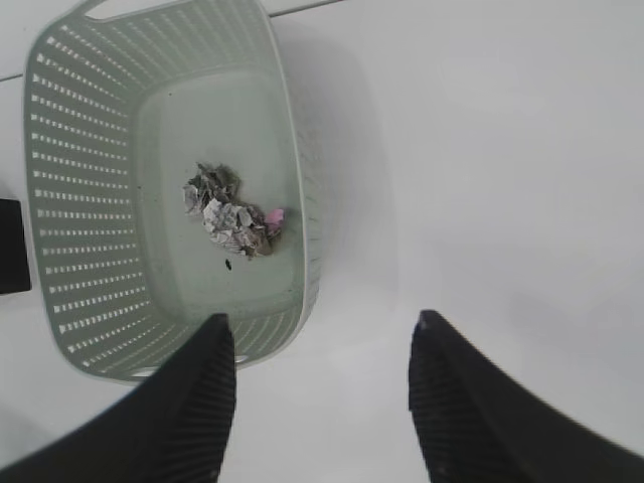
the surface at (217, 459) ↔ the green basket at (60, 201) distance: 25 centimeters
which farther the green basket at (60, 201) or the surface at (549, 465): the green basket at (60, 201)
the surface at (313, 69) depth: 35 centimeters
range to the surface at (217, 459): 10 centimeters
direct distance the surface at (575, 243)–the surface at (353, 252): 14 centimeters
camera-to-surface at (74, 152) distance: 32 centimeters
